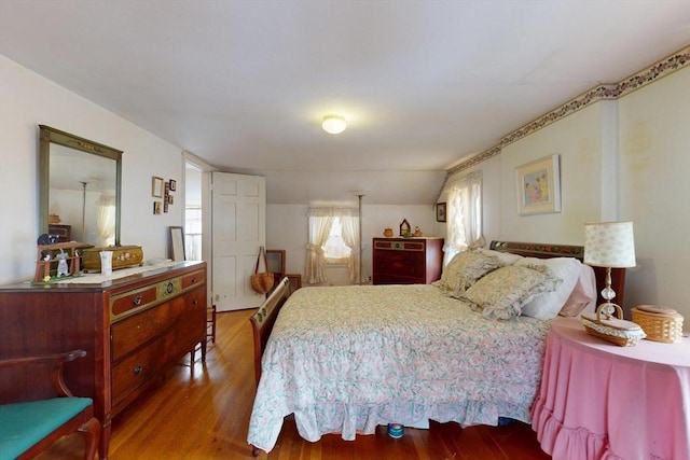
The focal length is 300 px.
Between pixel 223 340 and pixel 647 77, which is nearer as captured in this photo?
pixel 647 77

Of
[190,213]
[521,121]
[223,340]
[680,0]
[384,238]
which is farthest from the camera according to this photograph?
[190,213]

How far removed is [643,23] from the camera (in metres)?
1.38

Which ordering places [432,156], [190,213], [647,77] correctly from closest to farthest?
[647,77]
[432,156]
[190,213]

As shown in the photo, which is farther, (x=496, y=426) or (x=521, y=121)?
(x=521, y=121)

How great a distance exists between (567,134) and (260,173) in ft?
12.9

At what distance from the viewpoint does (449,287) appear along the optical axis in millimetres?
2648

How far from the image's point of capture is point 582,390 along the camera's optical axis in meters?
1.37

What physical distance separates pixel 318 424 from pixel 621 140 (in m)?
2.66

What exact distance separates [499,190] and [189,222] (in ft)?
18.3

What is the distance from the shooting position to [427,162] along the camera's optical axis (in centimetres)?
420

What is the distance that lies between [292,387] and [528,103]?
258 centimetres

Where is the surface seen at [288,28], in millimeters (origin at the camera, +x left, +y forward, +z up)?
(262, 1383, 932)

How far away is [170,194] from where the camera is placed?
129 inches

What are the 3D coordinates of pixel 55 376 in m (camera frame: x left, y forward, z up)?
(1.37, 1.41, -0.69)

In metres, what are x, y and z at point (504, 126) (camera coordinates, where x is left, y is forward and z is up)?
(-1.49, 2.80, 0.97)

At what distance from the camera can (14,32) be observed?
1426 mm

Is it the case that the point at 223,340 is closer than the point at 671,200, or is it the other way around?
the point at 671,200

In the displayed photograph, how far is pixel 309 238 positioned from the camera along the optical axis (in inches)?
216

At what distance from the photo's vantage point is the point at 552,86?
2.02 m

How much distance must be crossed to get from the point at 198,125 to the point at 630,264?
3.18 meters

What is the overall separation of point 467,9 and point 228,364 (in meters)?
3.04

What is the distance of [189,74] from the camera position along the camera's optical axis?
71.3 inches
